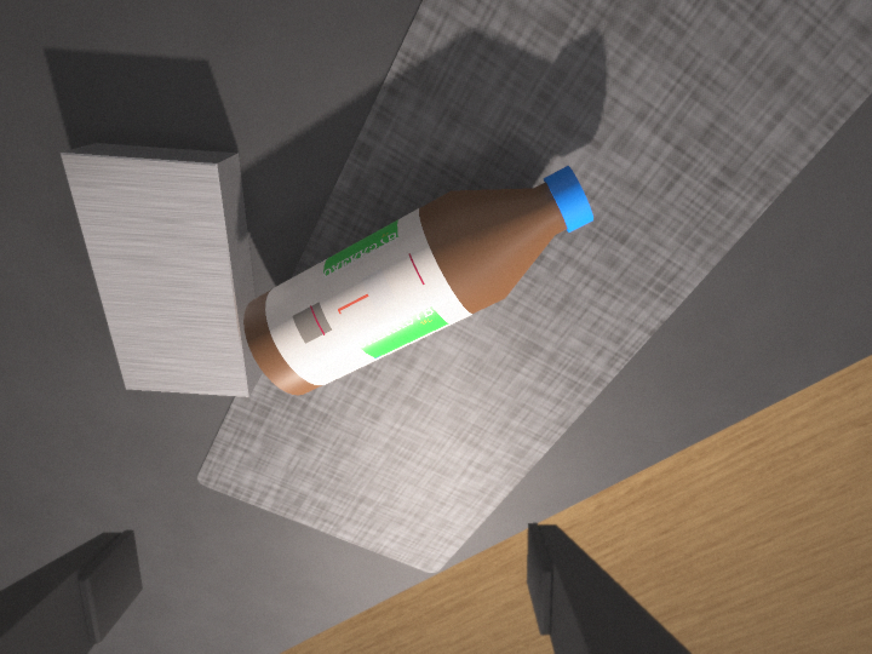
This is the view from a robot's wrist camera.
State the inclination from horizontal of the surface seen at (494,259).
26 degrees
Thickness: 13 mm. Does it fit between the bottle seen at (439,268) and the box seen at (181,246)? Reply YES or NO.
NO
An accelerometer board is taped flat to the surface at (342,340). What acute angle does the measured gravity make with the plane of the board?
87 degrees
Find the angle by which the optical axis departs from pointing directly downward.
29 degrees
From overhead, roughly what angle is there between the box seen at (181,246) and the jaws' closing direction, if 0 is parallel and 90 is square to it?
85 degrees
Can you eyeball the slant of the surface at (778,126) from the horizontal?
0 degrees
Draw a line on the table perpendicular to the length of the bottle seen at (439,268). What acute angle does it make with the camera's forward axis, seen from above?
29 degrees
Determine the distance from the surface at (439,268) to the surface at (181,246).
141 mm
